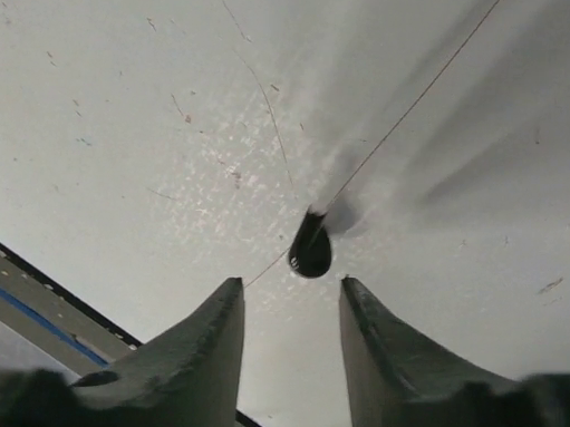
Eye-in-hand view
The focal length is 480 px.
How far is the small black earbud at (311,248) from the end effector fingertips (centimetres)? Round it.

2

